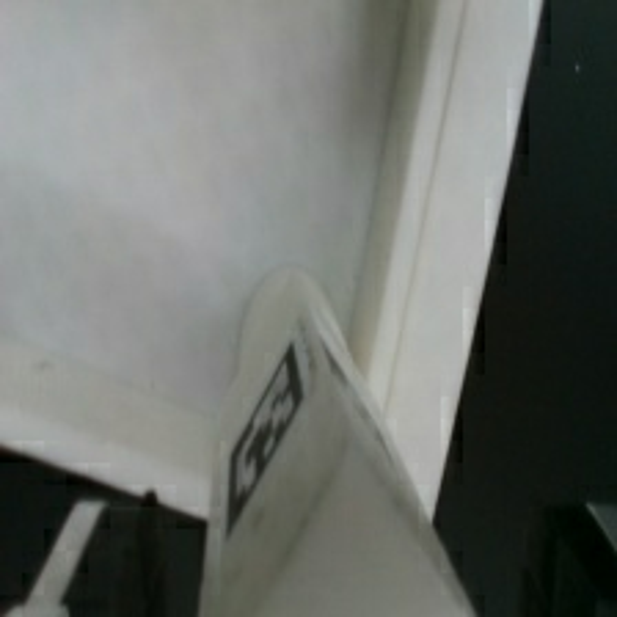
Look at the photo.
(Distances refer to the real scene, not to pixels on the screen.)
**Question:** How far is the point at (207, 320) away from the point at (345, 194)? A rough figure will do. Reply in plain English.
**Answer:** The Euclidean distance from the point at (207, 320) to the point at (345, 194) measures 50 mm.

**Question:** Give an estimate of the distance between the point at (4, 106) and the point at (329, 229). A rough figure will do. Reply in plain English.
**Answer:** The 3D distance between the point at (4, 106) and the point at (329, 229) comes to 97 mm.

**Question:** What depth would a depth sensor at the camera report for the point at (398, 301)? A rough figure will do. Reply in plain English.
**Answer:** The image puts the point at (398, 301) at a depth of 122 mm.

**Question:** The point at (287, 362) is how far from the camera? A rough figure will do. Reply in plain English.
**Answer:** In camera coordinates, the point at (287, 362) has a depth of 89 mm.

